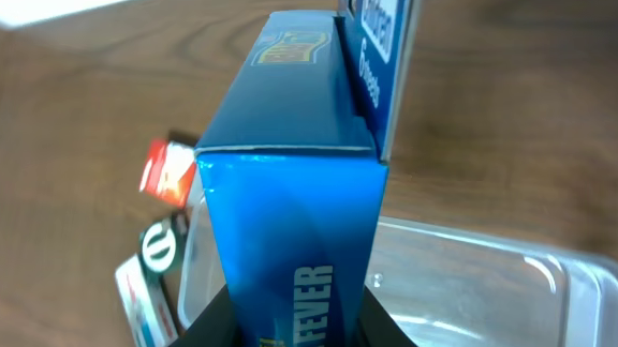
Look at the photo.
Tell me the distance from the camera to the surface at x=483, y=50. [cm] about 32.4 cm
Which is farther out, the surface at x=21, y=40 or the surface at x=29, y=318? the surface at x=21, y=40
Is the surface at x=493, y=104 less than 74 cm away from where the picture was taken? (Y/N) Y
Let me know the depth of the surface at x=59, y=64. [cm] about 60.8 cm
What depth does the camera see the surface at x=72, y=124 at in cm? about 57.4 cm
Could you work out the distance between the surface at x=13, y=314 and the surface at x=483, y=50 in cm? about 81.9 cm
